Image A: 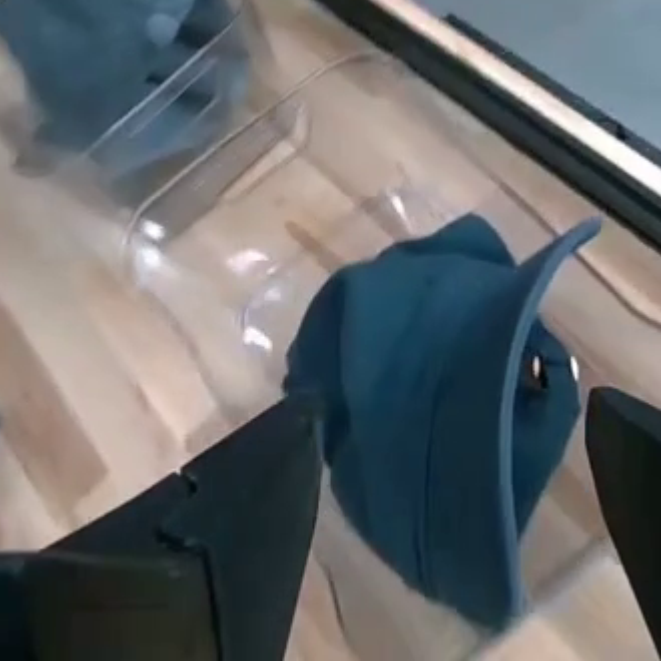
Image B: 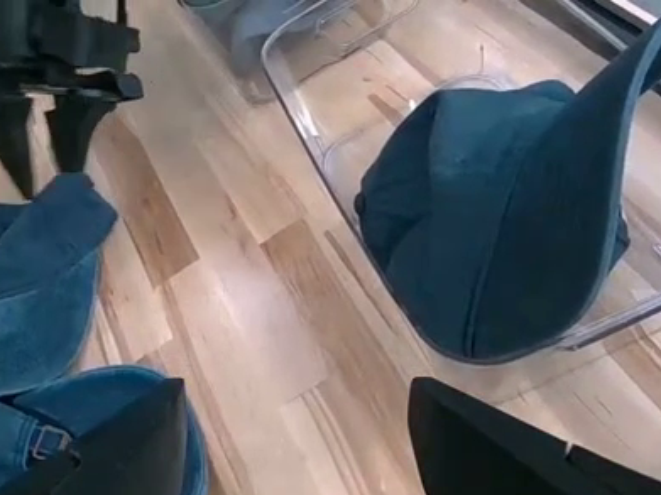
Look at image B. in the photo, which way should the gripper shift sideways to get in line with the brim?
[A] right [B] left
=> [B]
